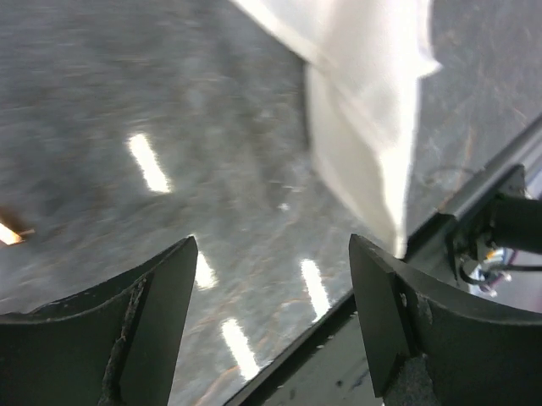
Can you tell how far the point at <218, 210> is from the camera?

18.6 cm

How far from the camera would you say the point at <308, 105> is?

21.5 cm

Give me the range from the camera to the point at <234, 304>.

20.1 cm

